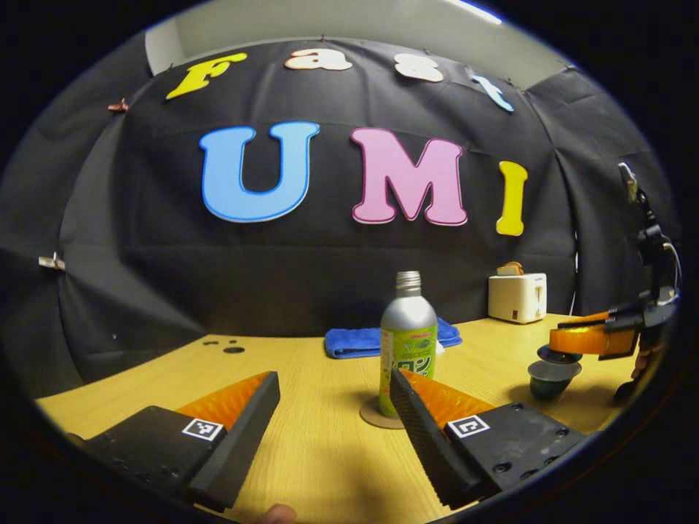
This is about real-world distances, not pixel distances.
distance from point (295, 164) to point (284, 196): 3.9 inches
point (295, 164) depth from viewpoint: 20.6 inches
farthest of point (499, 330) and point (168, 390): point (499, 330)
